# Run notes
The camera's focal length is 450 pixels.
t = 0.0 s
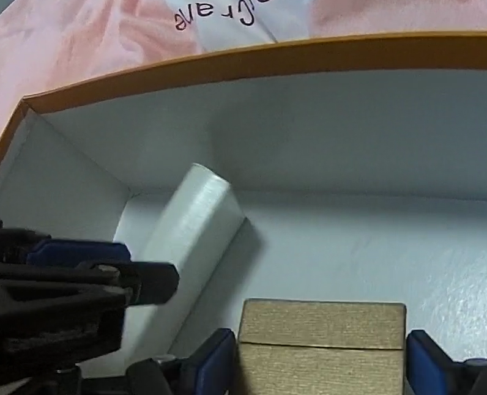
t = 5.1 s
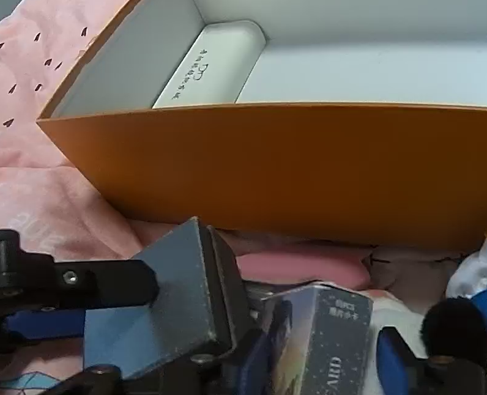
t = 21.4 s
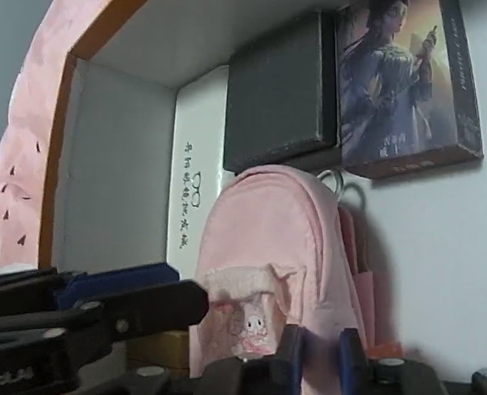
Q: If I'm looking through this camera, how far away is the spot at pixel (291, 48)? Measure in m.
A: 0.223 m
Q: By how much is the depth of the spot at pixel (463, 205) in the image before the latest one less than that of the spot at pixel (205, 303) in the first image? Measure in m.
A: 0.051 m
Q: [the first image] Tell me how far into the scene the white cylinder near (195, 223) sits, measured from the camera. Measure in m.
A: 0.235 m
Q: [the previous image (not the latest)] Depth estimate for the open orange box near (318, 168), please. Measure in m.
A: 0.226 m
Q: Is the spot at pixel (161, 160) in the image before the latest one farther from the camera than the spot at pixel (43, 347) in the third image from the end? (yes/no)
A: Yes
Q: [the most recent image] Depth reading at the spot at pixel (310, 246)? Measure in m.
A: 0.152 m
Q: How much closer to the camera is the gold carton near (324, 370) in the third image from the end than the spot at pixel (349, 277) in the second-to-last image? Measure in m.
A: 0.134 m
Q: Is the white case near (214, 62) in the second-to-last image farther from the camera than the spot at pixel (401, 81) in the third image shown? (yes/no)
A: Yes
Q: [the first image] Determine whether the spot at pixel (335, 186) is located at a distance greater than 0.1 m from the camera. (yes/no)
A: Yes
